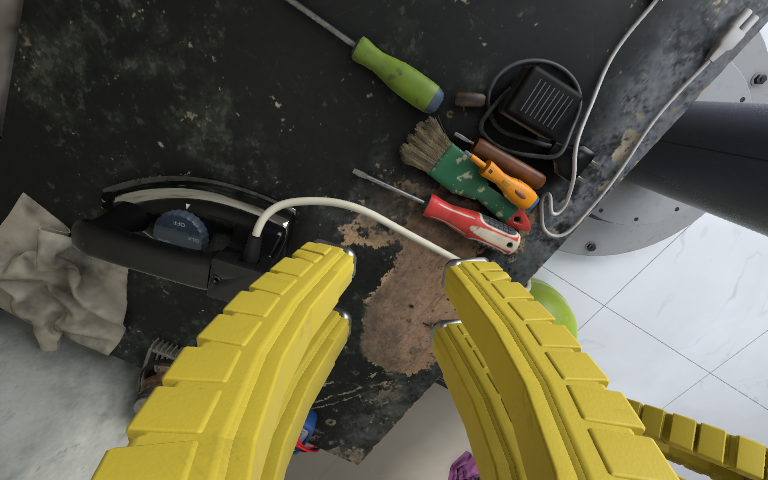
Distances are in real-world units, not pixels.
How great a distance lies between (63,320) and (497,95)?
0.60 meters

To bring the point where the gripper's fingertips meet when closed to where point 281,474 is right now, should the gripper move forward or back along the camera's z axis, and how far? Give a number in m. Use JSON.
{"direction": "back", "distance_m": 0.052}

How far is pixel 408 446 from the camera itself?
1.17m

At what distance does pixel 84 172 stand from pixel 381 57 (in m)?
0.35

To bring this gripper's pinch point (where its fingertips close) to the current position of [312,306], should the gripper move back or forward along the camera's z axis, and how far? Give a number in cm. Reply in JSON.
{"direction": "back", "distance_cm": 4.3}

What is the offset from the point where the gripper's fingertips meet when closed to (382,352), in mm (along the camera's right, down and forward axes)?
(-7, 127, 331)

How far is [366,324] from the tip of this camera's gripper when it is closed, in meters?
0.33

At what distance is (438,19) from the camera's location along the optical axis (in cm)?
32.1

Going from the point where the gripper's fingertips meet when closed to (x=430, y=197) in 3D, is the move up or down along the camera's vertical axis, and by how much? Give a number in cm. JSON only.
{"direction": "up", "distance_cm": 7.1}

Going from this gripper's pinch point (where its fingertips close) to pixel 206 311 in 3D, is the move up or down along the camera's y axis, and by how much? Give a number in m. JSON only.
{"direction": "down", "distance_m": 0.068}

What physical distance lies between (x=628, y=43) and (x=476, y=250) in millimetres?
243

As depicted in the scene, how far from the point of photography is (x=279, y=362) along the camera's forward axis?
0.08 m

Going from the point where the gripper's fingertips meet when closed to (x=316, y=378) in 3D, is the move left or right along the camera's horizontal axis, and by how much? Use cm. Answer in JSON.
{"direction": "left", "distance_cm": 2.7}

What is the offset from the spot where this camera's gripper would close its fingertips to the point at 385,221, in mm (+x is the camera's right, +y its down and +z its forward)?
(-3, -43, 184)

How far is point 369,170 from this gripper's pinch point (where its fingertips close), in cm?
25.6

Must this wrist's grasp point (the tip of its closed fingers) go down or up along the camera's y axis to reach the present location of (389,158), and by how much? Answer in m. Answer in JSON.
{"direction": "up", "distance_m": 0.113}

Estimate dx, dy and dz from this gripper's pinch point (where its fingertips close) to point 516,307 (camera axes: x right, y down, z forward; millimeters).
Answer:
(37, -5, -36)

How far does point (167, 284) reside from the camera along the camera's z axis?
44.5 cm

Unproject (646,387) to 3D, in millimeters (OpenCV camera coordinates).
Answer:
(777, 436, 1033)

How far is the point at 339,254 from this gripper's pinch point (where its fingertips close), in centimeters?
3.2
